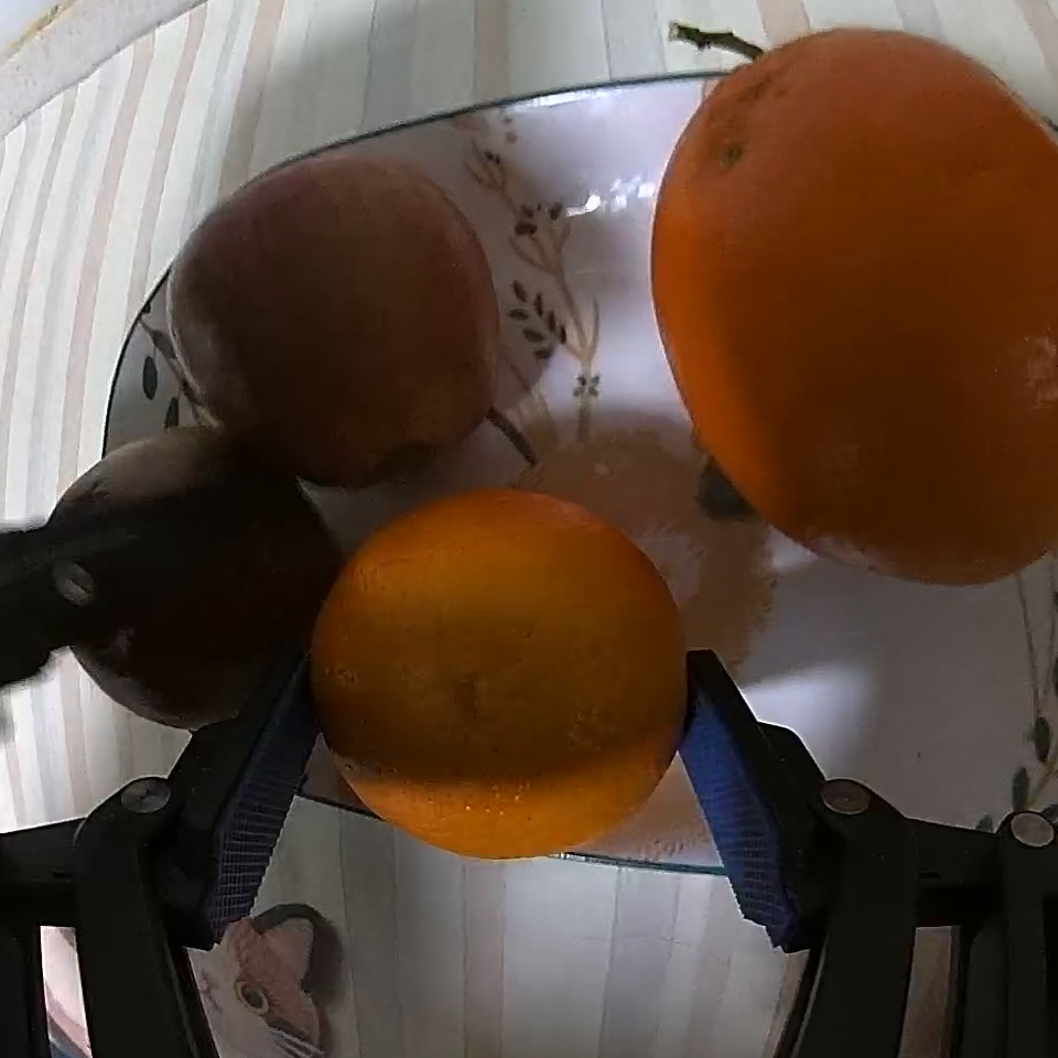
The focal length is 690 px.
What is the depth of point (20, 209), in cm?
27.1
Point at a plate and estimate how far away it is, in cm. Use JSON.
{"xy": [978, 703], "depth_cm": 10.6}
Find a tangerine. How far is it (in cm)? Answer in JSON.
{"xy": [499, 673], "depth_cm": 9.1}
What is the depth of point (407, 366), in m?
0.115
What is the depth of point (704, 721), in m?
0.097
